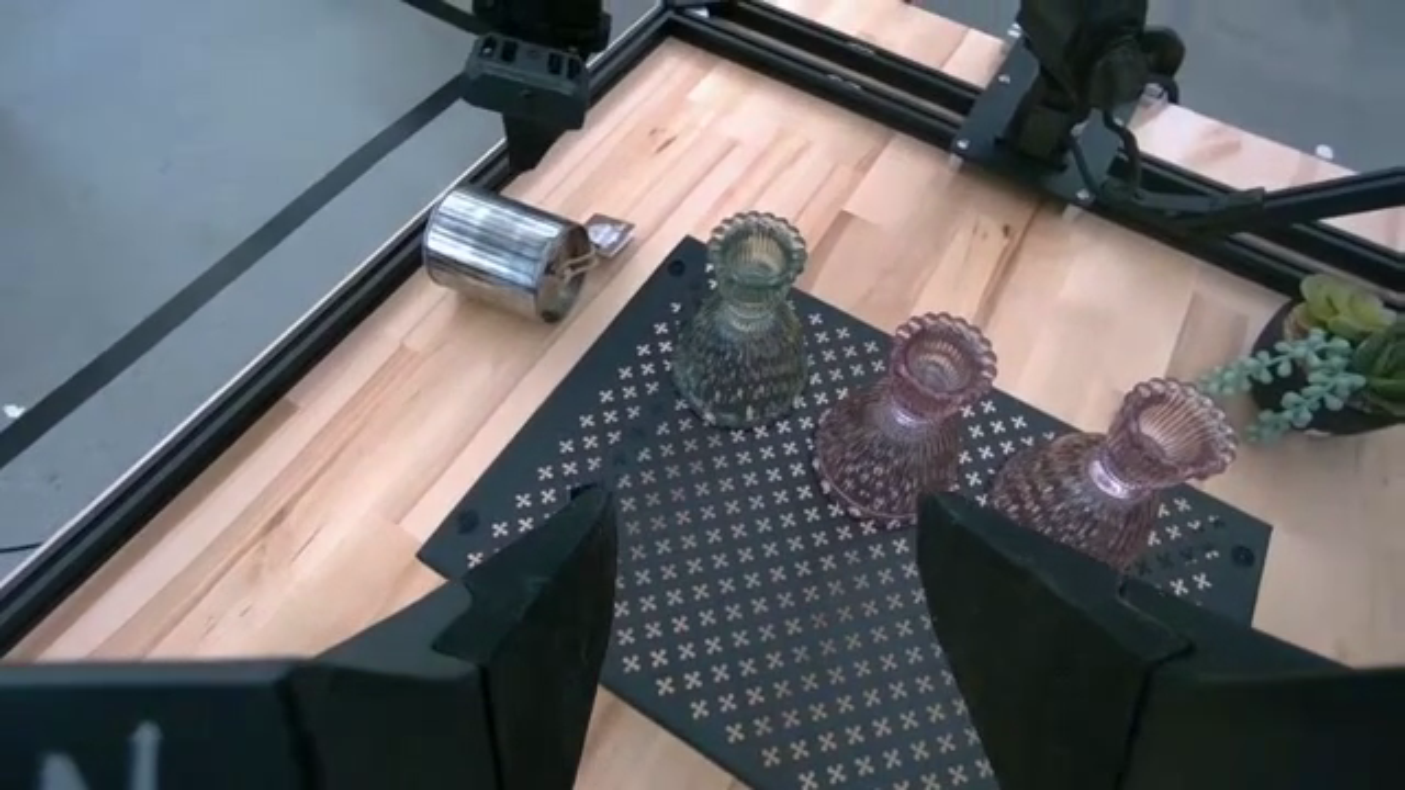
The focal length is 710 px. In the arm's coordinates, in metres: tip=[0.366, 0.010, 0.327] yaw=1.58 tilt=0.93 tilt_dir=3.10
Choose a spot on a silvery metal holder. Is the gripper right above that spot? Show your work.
Silvery metal holder: at (510, 253)
Where the gripper would land: (701, 729)
Offset right in the picture ≈ -0.128 m
Offset up in the picture ≈ 0.300 m
Picture right, in the arm's axes = (cos(yaw), sin(yaw)) = (cos(1.58), sin(1.58)) = (-0.009, 1.000)
Picture up, in the arm's axes = (-sin(yaw), cos(yaw)) = (-1.000, -0.009)
Move = offset right × picture right + offset up × picture up = -0.128 × (-0.009, 1.000) + 0.300 × (-1.000, -0.009) = (-0.299, -0.131) m
Goal = tip + move = (0.366, 0.010) + (-0.299, -0.131) = (0.067, -0.121) m
Distance to move = √((-0.299)² + (-0.131)²) = 0.326 m
Lined up (within 0.02 m)? 0.326 ≥ 0.02, so no
